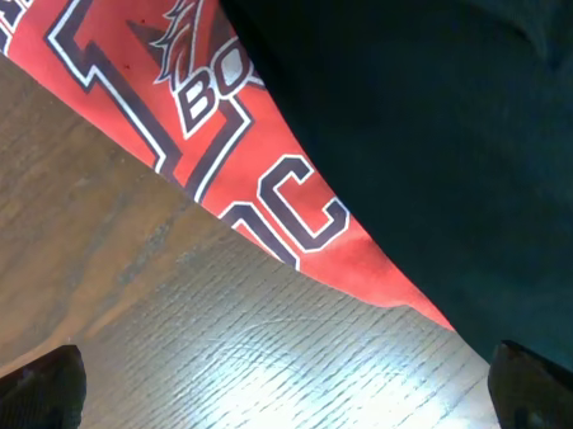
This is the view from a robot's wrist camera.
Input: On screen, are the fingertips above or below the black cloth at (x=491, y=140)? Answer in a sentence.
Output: The fingertips appear below the black cloth at (x=491, y=140) in the photo.
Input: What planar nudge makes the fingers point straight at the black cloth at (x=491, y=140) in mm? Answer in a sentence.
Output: The gripper is lined up with the black cloth at (x=491, y=140) once it moves 101 mm to the right and 26 mm up.
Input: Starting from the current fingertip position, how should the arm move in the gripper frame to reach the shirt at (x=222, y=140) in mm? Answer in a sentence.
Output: Expressed in the hand's own frame, the displacement to the shirt at (x=222, y=140) is 30 mm to the left, 26 mm up and 130 mm forward.
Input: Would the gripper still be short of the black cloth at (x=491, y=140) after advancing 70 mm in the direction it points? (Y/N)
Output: Y
